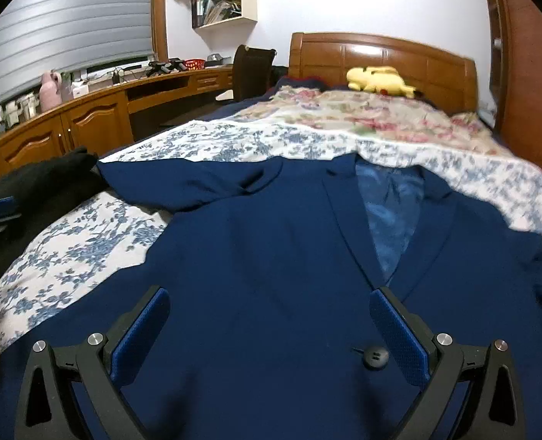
> Range to point (115, 264)? I need it in cm.
22.1
> Depth reading at the dark button @ (375, 358)? I need it in cm.
12.8
> I'd like the distance from the camera to point (175, 48). I need it in cm.
145.7
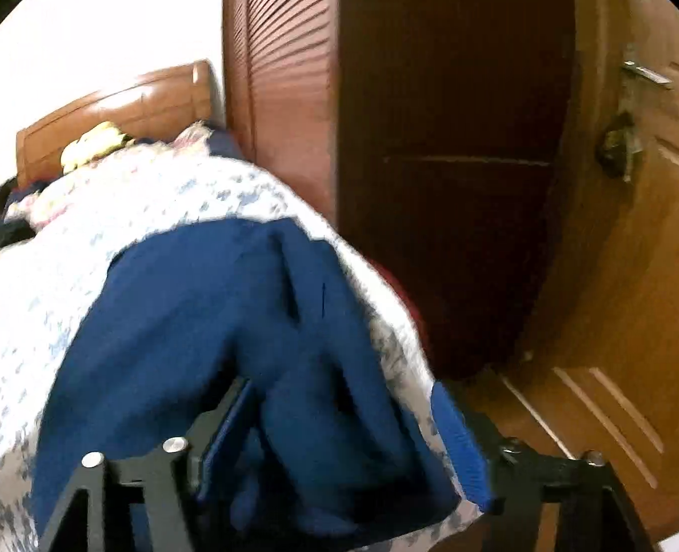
> Range to point (596, 299)? I need it in cm.
55.0
> Depth reading at point (524, 400)? I need it in cm.
86.3
> I'd like the distance from the camera to point (474, 475). I need it in cm.
6.6
